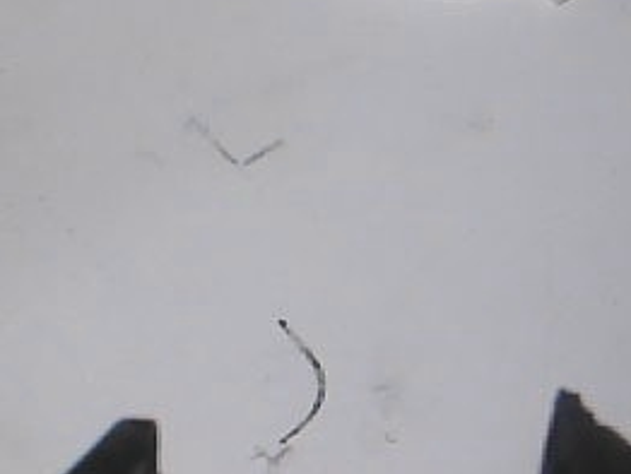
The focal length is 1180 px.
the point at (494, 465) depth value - 0.363 meters.
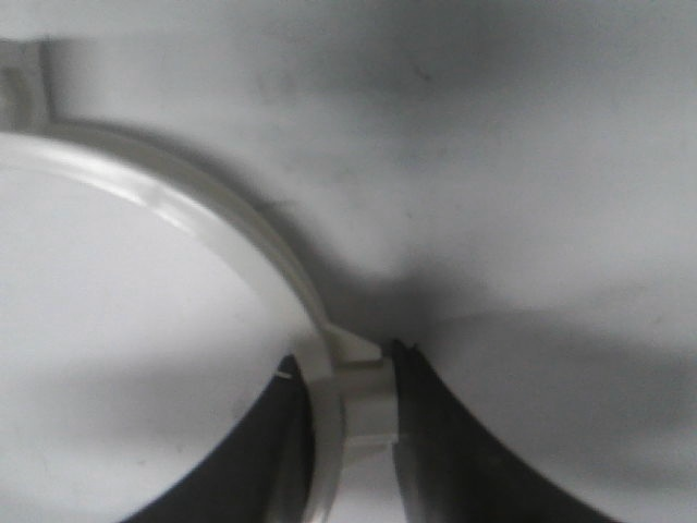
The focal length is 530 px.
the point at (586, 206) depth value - 0.116 meters.
